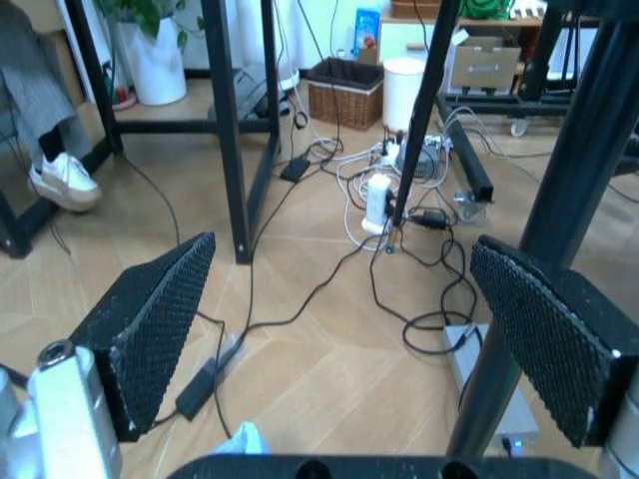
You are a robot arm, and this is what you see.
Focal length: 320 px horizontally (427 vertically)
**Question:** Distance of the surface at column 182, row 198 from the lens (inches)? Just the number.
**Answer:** 57.9

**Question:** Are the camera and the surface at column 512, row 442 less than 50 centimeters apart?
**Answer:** No.

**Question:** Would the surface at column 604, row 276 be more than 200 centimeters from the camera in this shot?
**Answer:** No.

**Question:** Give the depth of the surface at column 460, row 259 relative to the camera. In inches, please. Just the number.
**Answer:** 46.8

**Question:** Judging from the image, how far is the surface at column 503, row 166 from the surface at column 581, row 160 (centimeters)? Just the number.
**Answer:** 156.9

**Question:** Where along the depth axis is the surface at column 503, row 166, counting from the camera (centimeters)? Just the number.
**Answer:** 164.5

